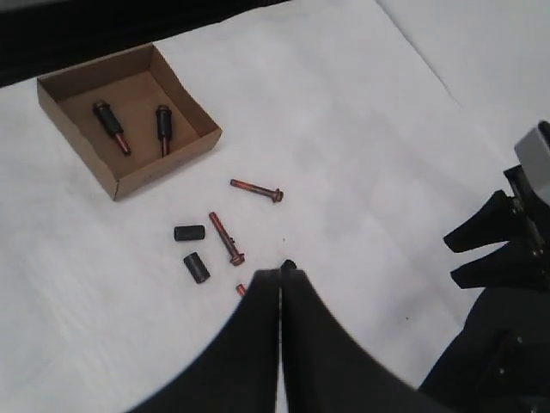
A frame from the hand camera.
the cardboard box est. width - 15.1 centimeters.
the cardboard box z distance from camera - 49.3 centimeters.
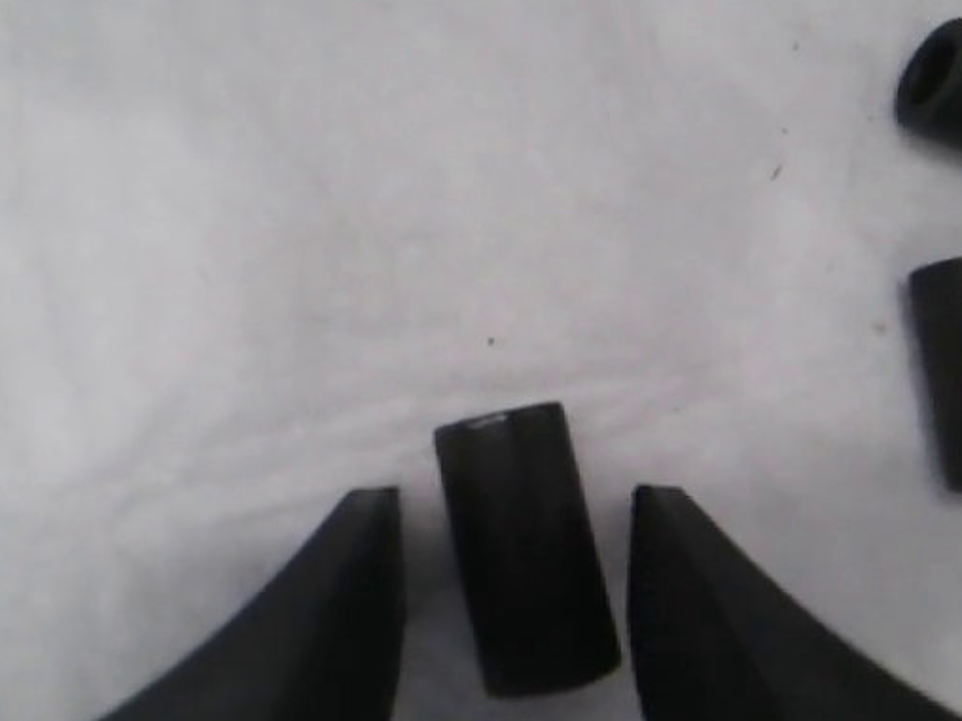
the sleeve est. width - 1.7 centimeters.
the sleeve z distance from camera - 10.8 centimeters.
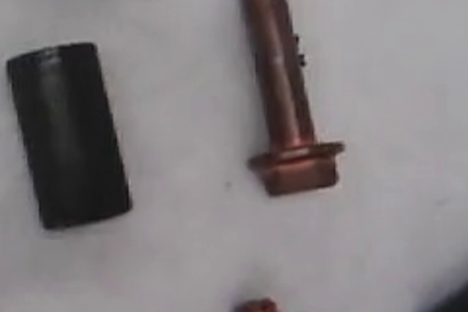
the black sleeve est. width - 1.7 centimeters.
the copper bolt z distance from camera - 19.4 centimeters.
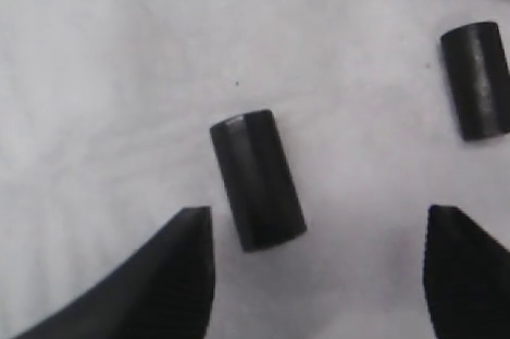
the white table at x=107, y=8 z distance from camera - 14.2 centimeters.
